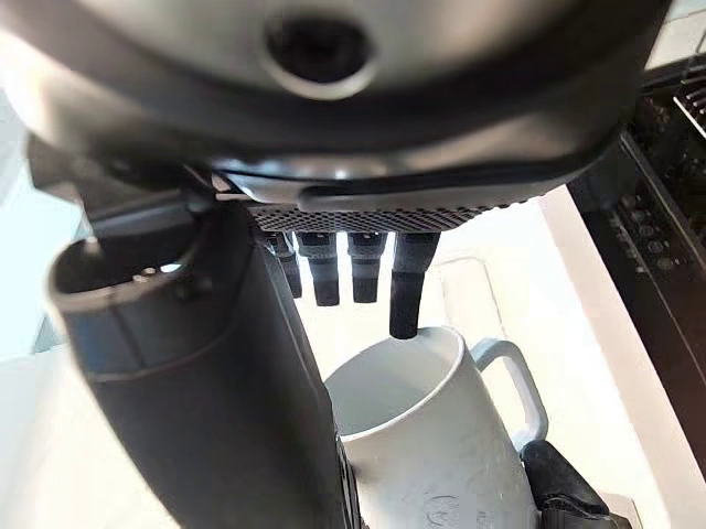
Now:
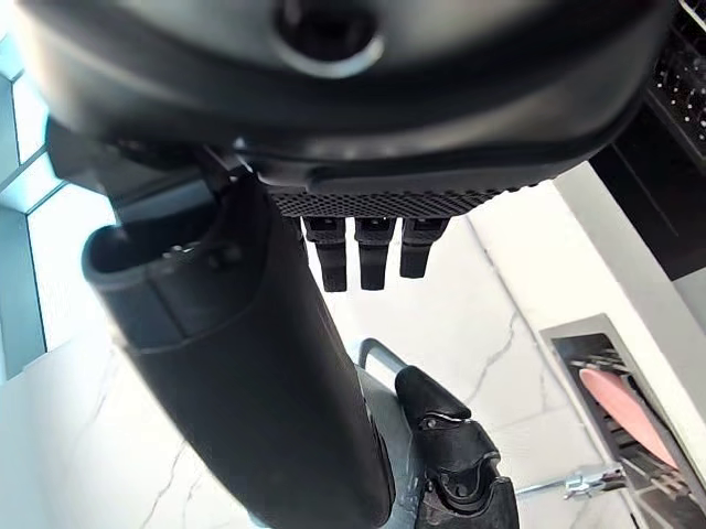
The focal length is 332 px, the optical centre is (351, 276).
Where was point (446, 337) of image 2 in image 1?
hidden
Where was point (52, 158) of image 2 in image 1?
moved
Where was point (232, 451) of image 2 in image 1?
on the gripper
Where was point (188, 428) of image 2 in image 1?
on the gripper
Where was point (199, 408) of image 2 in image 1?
on the gripper
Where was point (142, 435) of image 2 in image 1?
hidden
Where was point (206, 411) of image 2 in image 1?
on the gripper
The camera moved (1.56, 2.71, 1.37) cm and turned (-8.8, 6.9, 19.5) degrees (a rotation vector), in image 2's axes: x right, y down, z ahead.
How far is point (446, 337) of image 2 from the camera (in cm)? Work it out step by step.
Match in image 1: hidden, so can't triangulate
Depth by eye ~ 63.9 cm
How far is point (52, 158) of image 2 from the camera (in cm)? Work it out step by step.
Match in image 1: it moved, so can't triangulate
Depth by eye ~ 5.0 cm
